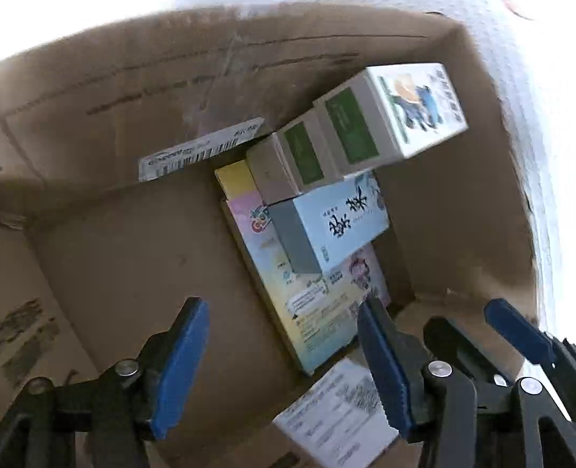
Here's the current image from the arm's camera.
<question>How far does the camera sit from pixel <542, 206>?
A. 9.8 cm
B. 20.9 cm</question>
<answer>B</answer>
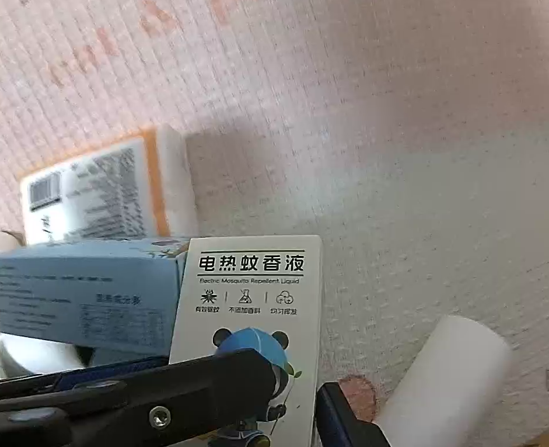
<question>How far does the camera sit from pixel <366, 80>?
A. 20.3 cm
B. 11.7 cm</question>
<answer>A</answer>
